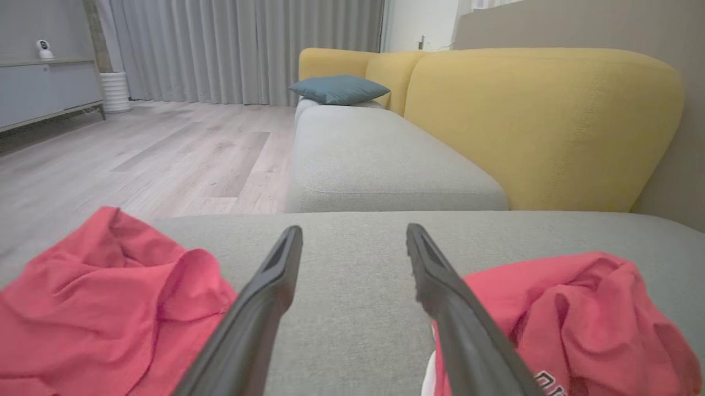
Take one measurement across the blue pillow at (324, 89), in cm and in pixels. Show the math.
True size ≈ 64.5 cm
Opposite edges: (290, 89), (389, 89)
Apparent size = 389 - 290 = 99 px
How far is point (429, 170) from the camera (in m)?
0.69
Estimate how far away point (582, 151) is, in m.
0.58
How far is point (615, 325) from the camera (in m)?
0.16
